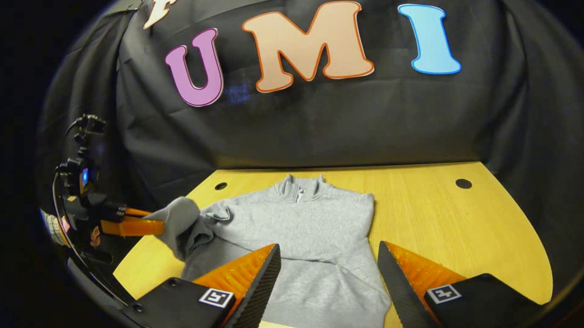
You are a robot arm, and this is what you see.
Operator: Assess if the garment at column 303, row 245 is at a larger distance from the camera than the surface at column 342, row 210. (Y/N)
Robot: N.
Operator: Does the sleeve at column 180, row 227 sit beyond the 60 cm mark from the camera? (Y/N)
Robot: N.
